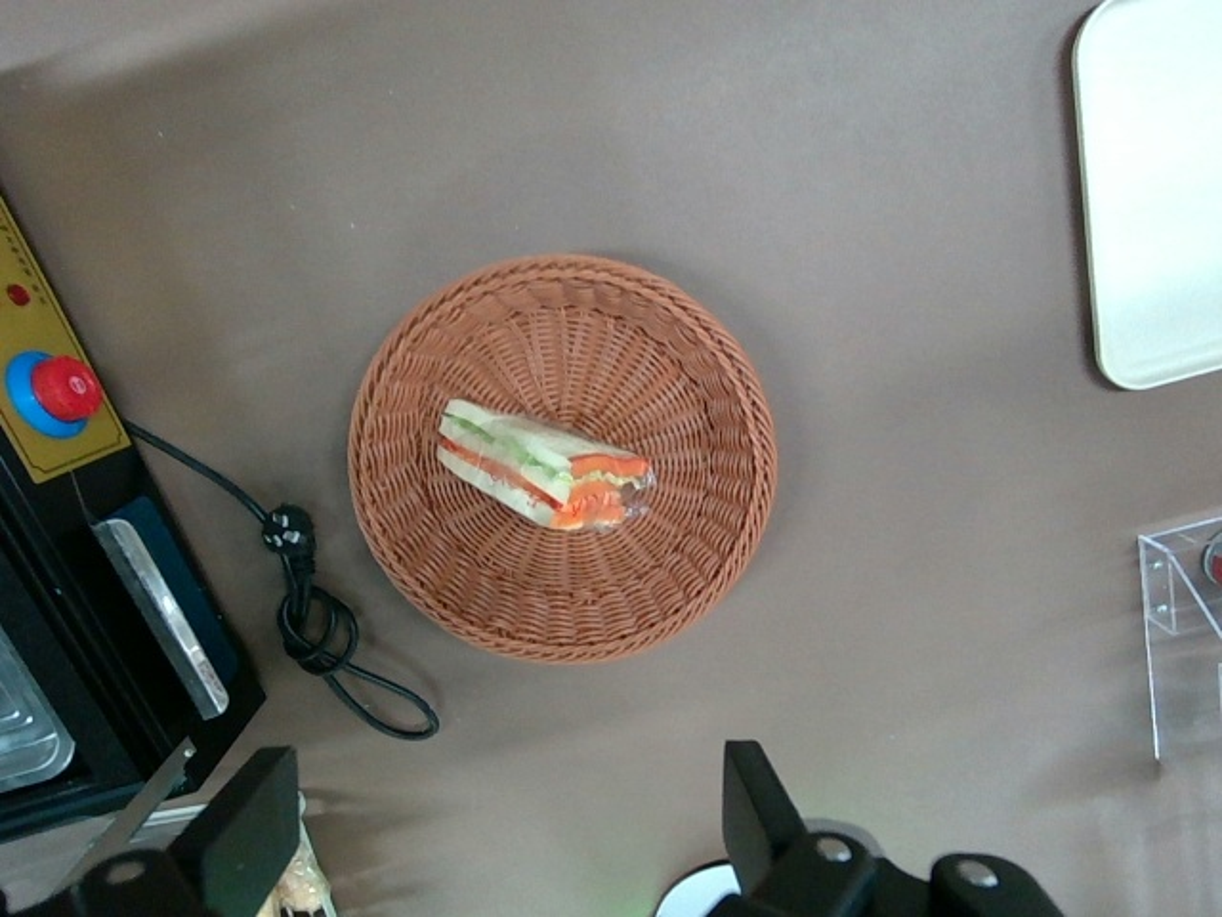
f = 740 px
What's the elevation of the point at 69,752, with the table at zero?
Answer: 5.3 inches.
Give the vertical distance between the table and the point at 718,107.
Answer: 0.0 inches.
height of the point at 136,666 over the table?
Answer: 4.5 inches.
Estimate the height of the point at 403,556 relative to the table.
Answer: 1.9 inches.
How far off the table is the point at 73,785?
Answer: 5.5 inches.
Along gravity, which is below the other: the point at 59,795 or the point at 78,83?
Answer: The point at 78,83.
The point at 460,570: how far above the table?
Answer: 0.9 inches.
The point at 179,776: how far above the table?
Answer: 4.9 inches.
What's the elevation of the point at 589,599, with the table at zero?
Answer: 0.7 inches.
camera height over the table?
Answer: 21.3 inches.
